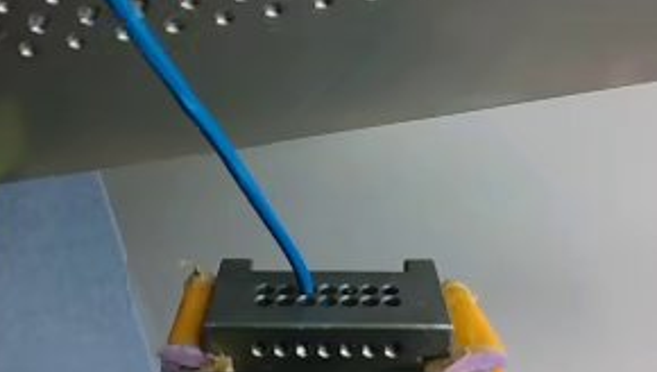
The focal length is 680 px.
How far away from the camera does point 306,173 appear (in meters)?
0.583

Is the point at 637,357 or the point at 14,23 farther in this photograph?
the point at 637,357

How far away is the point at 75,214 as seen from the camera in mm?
486

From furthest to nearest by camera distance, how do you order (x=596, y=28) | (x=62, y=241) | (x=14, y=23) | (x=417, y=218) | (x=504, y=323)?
1. (x=504, y=323)
2. (x=417, y=218)
3. (x=62, y=241)
4. (x=596, y=28)
5. (x=14, y=23)

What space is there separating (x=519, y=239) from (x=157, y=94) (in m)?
0.414

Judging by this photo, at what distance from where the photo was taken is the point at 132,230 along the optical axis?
507mm

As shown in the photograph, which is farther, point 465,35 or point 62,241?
point 62,241

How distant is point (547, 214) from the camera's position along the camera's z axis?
23.55 inches

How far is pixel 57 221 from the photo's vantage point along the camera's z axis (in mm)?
483

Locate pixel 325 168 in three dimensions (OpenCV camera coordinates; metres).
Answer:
(-0.003, -0.014, 0.581)

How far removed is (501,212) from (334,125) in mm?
329

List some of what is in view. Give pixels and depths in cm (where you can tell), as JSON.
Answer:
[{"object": "dark connector block", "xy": [325, 316], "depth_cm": 11.3}, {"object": "cable", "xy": [177, 89]}]

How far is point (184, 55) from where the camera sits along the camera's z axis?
28.1 cm

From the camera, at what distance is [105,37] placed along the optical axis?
0.274 metres

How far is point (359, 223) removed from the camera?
0.615 m

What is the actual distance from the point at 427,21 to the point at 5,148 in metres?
0.195

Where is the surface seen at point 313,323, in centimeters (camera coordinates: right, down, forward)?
(-0.2, 2.2, 11.1)

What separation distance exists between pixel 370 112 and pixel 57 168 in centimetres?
14.9
